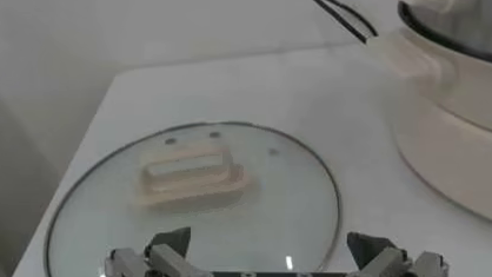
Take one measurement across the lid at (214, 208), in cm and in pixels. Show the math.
Physical span ≈ 28.5 cm
Edge pixels: (44, 261), (329, 173)
Apparent span = √((329 - 44)² + (261 - 173)²) = 298 px
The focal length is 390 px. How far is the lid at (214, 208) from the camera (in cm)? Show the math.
Depth = focal length · physical span / apparent span = 390 · 28.5 / 298 = 37.3 cm
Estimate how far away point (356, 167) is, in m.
0.42
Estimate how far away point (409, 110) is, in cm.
38.4
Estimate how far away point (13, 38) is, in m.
0.61
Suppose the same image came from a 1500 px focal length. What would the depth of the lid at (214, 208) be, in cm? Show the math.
Depth = focal length · physical span / apparent span = 1500 · 28.5 / 298 = 143.5 cm
